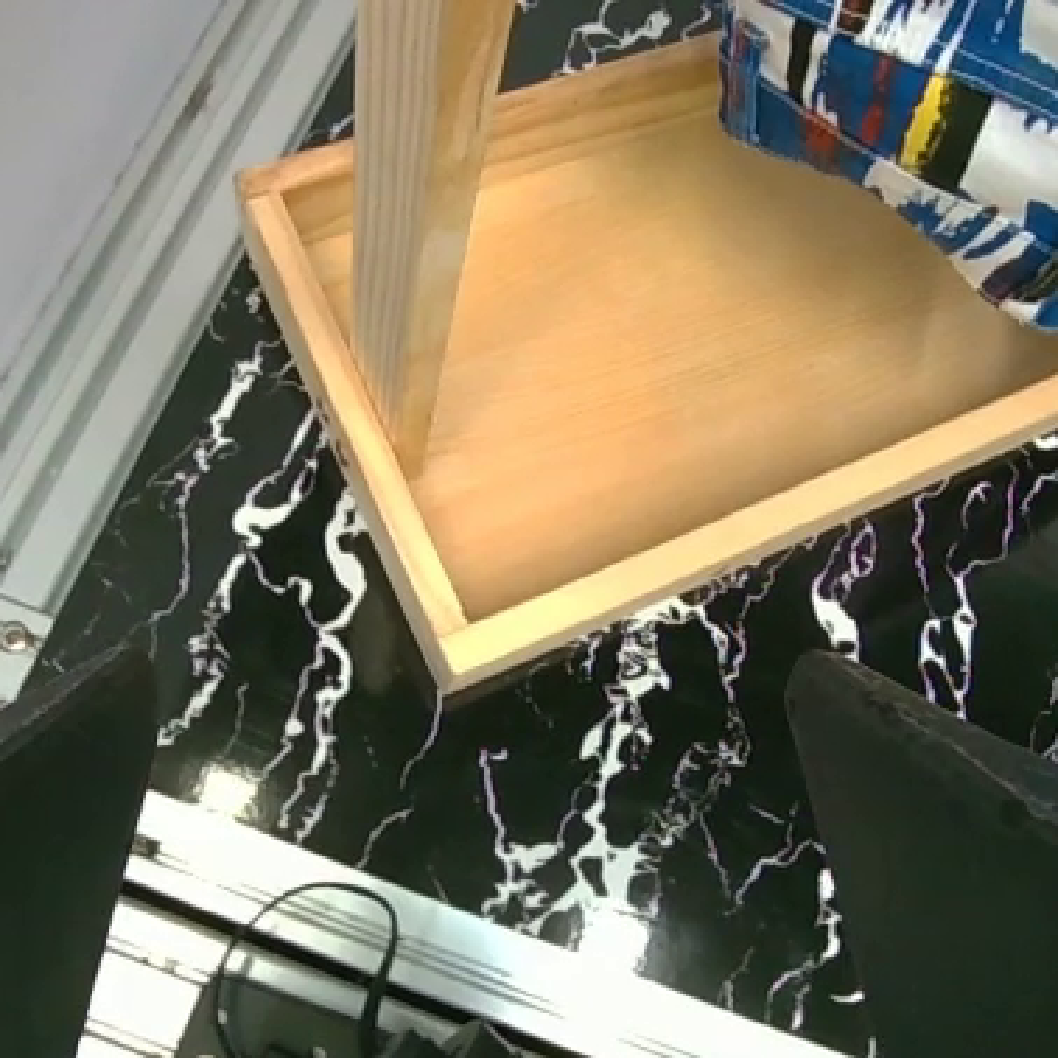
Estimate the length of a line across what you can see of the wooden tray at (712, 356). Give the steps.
Actual size ≈ 23.8 cm
Opposite edges: (607, 65), (811, 535)
Size in pixels = √((811 - 607)² + (535 - 65)²) = 512 px
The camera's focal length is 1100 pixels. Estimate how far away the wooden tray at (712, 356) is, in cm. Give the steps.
Distance from the camera = focal length · actual size / size in pixels = 1100 · 23.8 / 512 = 51.1 cm
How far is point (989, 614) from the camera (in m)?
0.506
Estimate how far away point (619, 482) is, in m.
0.497
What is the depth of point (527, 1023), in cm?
43.1
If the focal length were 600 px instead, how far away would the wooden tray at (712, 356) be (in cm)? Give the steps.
Distance from the camera = focal length · actual size / size in pixels = 600 · 23.8 / 512 = 27.9 cm
